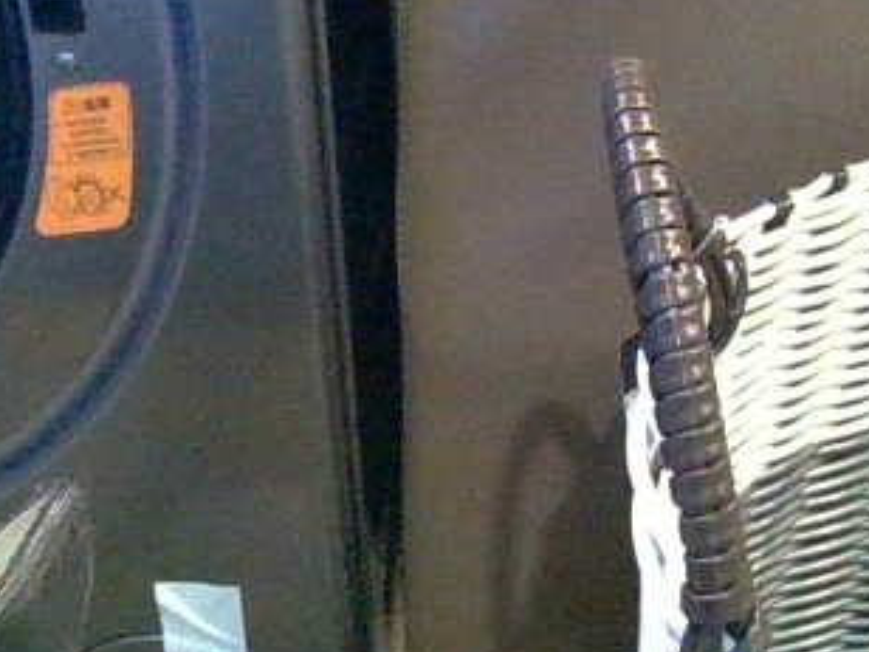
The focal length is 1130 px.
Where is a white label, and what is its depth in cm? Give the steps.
Location: (198, 613)
Opposite edges: (163, 639), (245, 630)
Apparent size = √((245 − 163)² + (639 − 630)²) = 82 px
Real size ≈ 4.0 cm
Depth = focal length × real size ÷ apparent size = 1130 × 4.0 ÷ 82 = 55.1 cm
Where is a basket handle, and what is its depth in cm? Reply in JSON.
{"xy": [681, 303], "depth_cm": 20.0}
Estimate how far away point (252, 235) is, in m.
0.425
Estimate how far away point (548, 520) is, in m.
0.527
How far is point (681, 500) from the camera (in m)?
0.191
